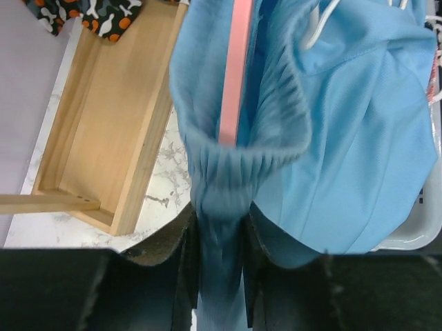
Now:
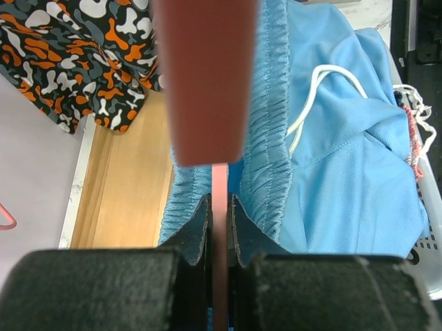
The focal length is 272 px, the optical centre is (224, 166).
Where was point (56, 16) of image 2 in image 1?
out of view
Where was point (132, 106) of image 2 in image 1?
[126, 13]
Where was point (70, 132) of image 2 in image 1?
[53, 33]
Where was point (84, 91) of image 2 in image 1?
out of view
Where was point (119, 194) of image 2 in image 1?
[101, 109]
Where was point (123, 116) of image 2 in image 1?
[114, 22]
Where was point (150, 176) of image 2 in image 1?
[136, 95]
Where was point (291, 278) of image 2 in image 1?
on the gripper
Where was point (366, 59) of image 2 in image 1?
out of view
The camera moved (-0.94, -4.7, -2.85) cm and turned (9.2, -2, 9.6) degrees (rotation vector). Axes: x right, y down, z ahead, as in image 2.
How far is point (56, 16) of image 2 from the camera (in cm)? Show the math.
Match in image 1: out of view, so can't triangulate
Depth by eye ~ 41.9 cm
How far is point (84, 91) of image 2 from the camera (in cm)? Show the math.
Match in image 1: out of view, so can't triangulate
Depth by eye ~ 66.9 cm
